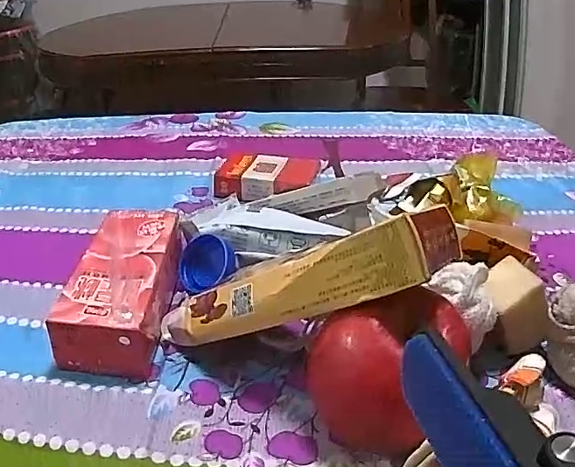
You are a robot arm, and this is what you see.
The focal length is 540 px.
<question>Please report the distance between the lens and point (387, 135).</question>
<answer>approx. 63.5 centimeters</answer>
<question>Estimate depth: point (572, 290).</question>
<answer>approx. 27.4 centimeters</answer>
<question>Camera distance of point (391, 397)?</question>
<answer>approx. 22.1 centimeters</answer>
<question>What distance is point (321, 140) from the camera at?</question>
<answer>approx. 61.6 centimeters</answer>
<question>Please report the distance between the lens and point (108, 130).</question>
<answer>approx. 65.0 centimeters</answer>
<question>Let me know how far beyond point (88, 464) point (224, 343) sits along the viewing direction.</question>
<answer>approx. 8.4 centimeters</answer>
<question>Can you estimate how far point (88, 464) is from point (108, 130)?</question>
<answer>approx. 50.6 centimeters</answer>
